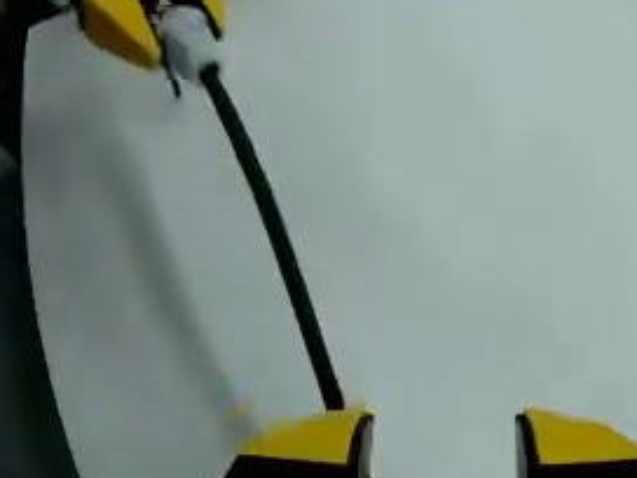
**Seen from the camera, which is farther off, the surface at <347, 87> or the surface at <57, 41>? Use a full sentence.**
Ranking the surface at <347, 87> and the surface at <57, 41> by depth, the farther comes out as the surface at <57, 41>.

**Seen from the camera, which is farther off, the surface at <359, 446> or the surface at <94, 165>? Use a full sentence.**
Ranking the surface at <359, 446> and the surface at <94, 165> by depth, the farther comes out as the surface at <94, 165>.

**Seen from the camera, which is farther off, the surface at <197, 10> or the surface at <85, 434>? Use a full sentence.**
Ranking the surface at <197, 10> and the surface at <85, 434> by depth, the farther comes out as the surface at <85, 434>.

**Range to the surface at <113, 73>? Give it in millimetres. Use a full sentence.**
From where the picture was taken, the surface at <113, 73> is about 431 mm away.

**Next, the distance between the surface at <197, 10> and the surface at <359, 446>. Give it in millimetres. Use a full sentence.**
The estimated distance from the surface at <359, 446> to the surface at <197, 10> is 163 mm.

